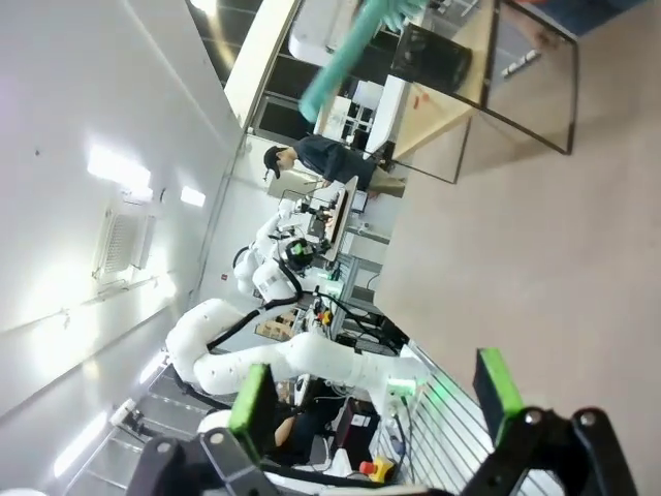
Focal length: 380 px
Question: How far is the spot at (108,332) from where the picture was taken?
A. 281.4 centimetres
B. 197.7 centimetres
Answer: A.

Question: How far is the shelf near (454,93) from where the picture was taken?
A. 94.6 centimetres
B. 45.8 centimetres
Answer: B.

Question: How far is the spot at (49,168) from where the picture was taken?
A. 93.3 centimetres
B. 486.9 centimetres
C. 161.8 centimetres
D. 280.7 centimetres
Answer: C.

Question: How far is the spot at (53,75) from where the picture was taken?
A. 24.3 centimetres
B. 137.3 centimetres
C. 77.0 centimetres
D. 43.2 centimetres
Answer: B.

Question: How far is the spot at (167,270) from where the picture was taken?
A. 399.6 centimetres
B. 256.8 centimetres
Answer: A.

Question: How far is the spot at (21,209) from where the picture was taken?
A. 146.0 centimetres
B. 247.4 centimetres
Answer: A.

